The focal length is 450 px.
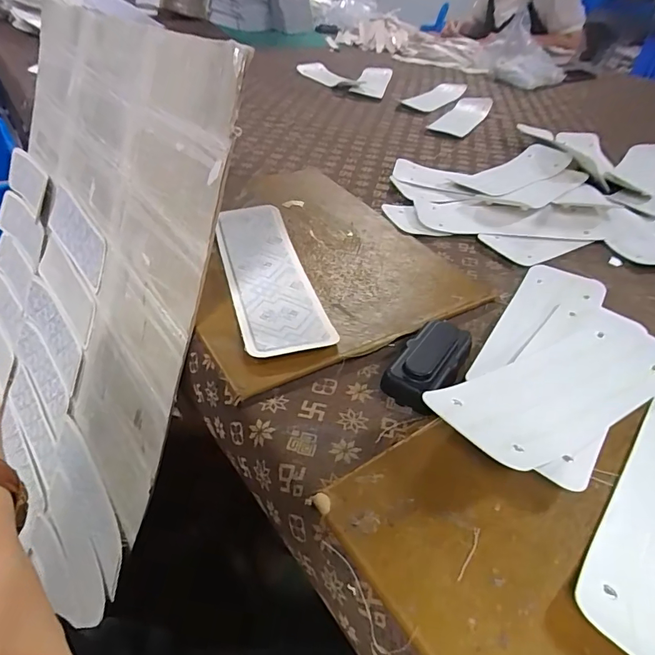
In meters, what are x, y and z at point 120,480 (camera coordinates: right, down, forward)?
(-0.258, 0.191, 0.555)

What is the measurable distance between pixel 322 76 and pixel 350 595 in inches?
51.02

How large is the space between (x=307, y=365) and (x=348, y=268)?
0.559 feet

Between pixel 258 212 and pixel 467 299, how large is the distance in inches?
11.00

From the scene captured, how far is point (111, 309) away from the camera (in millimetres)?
579

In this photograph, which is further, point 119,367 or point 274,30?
point 274,30

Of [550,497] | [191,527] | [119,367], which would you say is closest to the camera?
[550,497]

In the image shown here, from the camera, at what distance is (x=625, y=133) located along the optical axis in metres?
1.301

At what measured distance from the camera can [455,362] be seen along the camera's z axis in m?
0.404

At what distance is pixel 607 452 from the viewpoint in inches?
13.37

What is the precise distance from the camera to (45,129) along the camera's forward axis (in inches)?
32.21

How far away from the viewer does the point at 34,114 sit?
2.795 ft

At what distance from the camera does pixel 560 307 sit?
0.495 meters

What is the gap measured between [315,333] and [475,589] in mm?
234

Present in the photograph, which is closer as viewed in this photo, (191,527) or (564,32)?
(191,527)

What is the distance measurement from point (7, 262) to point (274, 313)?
2.713ft

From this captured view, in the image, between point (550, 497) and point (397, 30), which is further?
point (397, 30)

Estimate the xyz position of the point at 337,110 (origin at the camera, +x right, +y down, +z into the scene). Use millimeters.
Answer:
(23, -489, 1007)

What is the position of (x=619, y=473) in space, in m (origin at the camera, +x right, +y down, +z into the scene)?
(0.216, 0.108, 0.330)

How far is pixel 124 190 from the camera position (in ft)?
1.751

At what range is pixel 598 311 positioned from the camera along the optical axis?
0.496 metres

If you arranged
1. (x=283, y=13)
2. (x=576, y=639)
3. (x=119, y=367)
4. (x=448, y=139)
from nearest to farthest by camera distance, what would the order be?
(x=576, y=639) → (x=119, y=367) → (x=448, y=139) → (x=283, y=13)

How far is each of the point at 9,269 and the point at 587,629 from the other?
44.10 inches
